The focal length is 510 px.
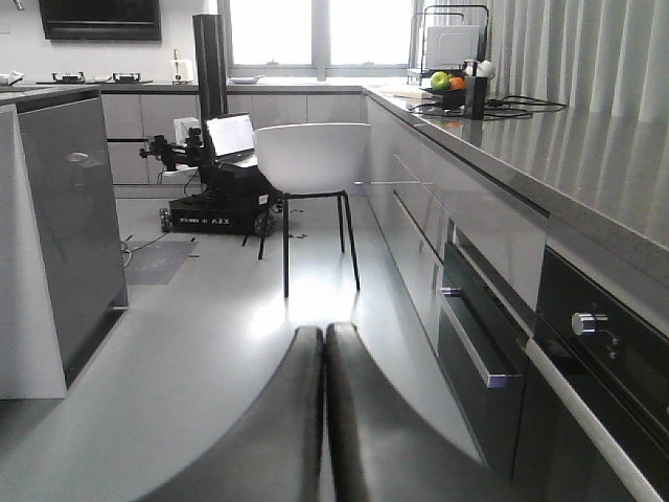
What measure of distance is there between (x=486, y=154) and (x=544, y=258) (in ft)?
1.057

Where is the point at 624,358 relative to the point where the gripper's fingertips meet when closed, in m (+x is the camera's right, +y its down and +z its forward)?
(0.382, 0.134, 0.542)

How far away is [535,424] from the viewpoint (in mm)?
947

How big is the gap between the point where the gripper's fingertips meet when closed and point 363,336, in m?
1.929

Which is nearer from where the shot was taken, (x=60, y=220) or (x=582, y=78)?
(x=60, y=220)

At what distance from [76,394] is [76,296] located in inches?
12.71

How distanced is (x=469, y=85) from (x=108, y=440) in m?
1.580

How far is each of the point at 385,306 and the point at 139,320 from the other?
103.1cm

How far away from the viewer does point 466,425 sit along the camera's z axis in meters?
1.470

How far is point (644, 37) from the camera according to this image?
1.620 metres

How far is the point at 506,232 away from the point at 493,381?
0.318 metres

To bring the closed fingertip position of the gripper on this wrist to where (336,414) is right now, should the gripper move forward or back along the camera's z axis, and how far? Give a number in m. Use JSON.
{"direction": "back", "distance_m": 0.030}

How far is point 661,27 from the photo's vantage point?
152.4 centimetres

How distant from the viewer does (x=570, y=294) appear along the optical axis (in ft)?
2.609

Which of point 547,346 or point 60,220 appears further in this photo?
point 60,220

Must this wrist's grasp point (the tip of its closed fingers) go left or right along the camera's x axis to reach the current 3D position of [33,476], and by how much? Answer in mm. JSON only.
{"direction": "left", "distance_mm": 737}

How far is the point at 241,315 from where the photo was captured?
217.2 centimetres

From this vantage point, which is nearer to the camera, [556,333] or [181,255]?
[556,333]

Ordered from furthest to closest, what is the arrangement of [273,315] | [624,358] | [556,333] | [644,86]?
[273,315] → [644,86] → [556,333] → [624,358]

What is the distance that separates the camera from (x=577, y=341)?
0.773m

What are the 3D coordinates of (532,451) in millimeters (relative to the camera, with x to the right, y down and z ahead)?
(388, 413, 969)

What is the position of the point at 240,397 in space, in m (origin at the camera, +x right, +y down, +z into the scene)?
(-0.259, 0.531, 1.631)

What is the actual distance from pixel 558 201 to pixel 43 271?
1.404m

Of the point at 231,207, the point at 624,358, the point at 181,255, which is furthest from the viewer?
the point at 231,207

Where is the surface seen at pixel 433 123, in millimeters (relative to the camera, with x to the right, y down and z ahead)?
(348, -333, 1640)

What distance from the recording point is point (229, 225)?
3213mm

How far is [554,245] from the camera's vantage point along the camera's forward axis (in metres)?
0.842
